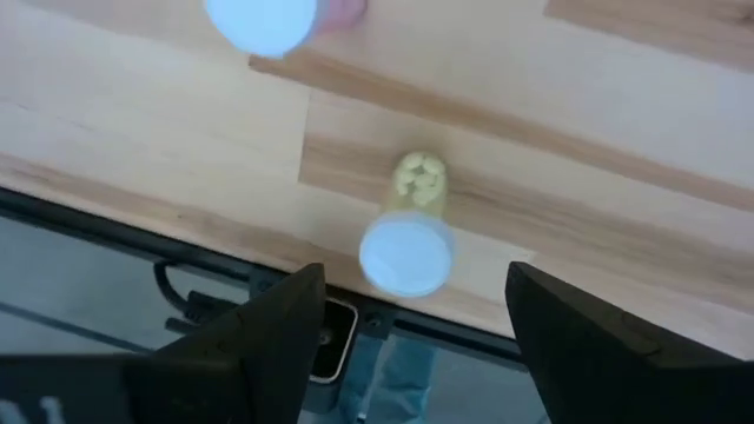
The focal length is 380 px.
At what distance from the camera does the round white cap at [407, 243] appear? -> about 102mm
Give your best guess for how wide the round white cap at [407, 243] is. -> about 26mm
